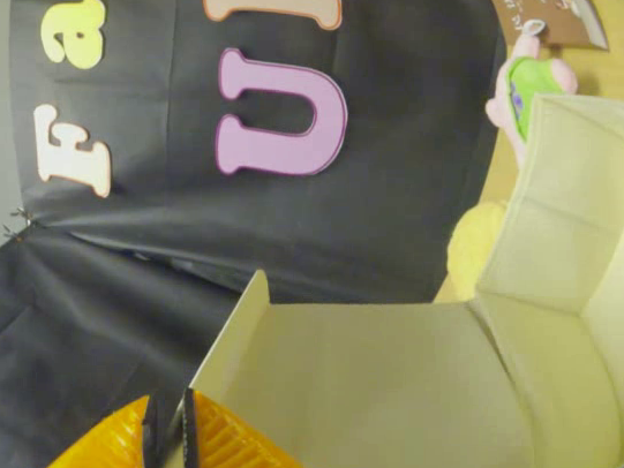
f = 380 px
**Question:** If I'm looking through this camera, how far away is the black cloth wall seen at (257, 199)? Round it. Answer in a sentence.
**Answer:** Looking through the camera, the black cloth wall seen at (257, 199) is about 95 centimetres away.

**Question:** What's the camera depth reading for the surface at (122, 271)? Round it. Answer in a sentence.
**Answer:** From the lens, the surface at (122, 271) is about 100 centimetres away.

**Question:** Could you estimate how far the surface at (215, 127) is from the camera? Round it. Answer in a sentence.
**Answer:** The surface at (215, 127) has a depth from the camera of 86 centimetres.

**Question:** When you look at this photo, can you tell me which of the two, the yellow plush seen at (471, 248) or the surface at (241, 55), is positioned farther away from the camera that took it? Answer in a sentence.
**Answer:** Depth comparison of the yellow plush seen at (471, 248) and the surface at (241, 55): the farther is the surface at (241, 55).

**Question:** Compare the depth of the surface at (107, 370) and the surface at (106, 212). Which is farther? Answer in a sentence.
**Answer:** Measured from the camera, the farther of the surface at (107, 370) and the surface at (106, 212) is the surface at (106, 212).

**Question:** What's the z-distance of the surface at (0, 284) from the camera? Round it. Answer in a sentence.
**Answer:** The picture puts the surface at (0, 284) at a depth of 82 centimetres.

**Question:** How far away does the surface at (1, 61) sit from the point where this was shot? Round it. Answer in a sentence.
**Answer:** The depth of the surface at (1, 61) is 83 centimetres.

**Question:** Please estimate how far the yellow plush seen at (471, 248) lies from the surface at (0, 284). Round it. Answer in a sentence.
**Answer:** The surface at (0, 284) lies at a distance from the yellow plush seen at (471, 248) of about 118 centimetres.

